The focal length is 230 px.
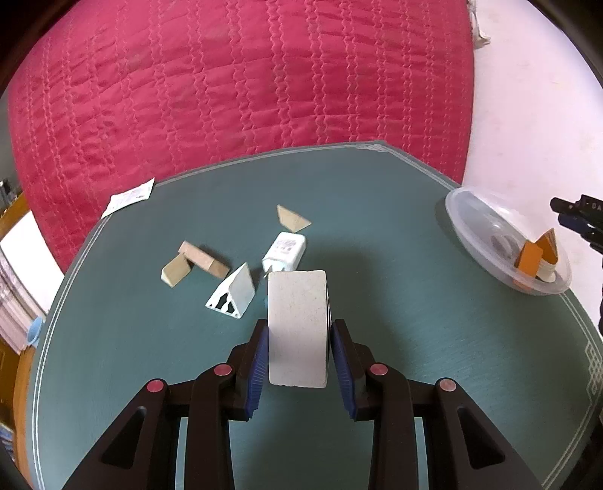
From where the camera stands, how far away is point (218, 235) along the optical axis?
0.937 feet

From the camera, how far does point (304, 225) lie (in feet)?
0.924

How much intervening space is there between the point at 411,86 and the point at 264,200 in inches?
25.09

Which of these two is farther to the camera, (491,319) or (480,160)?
(480,160)

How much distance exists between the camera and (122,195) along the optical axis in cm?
44.5

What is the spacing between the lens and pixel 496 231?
261 millimetres

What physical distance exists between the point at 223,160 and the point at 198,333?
0.502 m

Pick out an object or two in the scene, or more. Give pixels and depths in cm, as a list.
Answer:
- white block (296,328): 11.0 cm
- green table (395,302): 19.5 cm
- white striped wedge (233,296): 17.4 cm
- wooden triangle (291,219): 26.4 cm
- white charger (285,251): 22.0 cm
- red quilt (244,94): 45.1 cm

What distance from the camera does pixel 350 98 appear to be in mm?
520

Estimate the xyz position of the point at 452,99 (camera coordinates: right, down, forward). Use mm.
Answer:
(543, -603, 554)

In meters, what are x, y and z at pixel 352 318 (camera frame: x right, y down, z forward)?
(0.041, 0.044, 0.187)

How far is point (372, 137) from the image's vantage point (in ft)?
1.999

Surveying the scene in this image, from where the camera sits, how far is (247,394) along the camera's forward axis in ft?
0.226

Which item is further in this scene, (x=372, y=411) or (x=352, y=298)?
(x=352, y=298)

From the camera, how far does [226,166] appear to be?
48.0 centimetres

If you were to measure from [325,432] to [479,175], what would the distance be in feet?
3.526

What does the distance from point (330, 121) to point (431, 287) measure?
55.0 centimetres

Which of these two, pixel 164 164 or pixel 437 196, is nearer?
pixel 437 196
